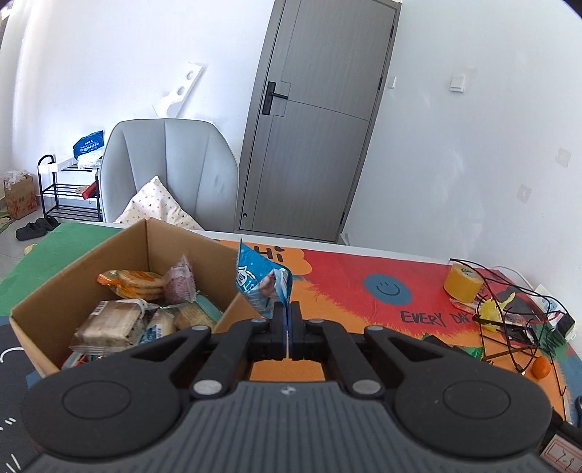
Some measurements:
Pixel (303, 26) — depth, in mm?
~1340 mm
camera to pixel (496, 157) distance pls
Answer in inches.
~28.4 in
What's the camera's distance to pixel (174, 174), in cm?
~81.1 cm
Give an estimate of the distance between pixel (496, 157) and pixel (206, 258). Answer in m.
~1.003 m
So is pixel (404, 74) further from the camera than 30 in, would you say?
Yes
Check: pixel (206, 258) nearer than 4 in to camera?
No
